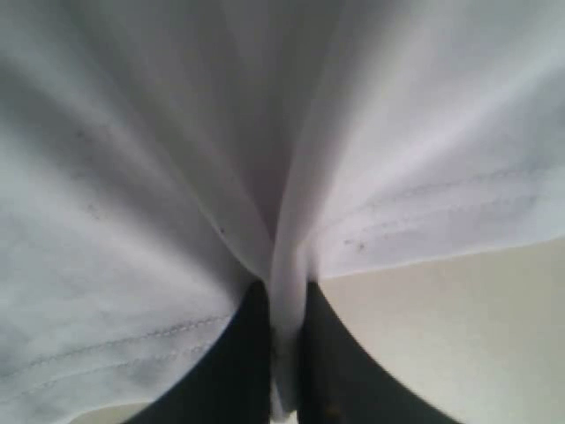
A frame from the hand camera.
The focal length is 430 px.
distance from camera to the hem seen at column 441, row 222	114 mm
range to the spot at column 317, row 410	65 mm
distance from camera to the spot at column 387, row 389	70 mm
